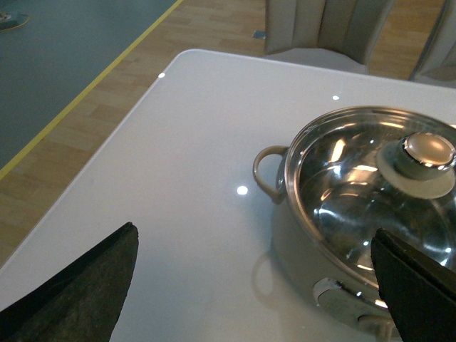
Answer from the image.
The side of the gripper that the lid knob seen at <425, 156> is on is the right.
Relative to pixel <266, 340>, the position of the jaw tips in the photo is higher.
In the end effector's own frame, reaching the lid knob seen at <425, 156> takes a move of 0.161 m to the right, 0.038 m down and 0.140 m forward.
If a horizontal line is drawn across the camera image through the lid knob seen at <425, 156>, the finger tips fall below it.
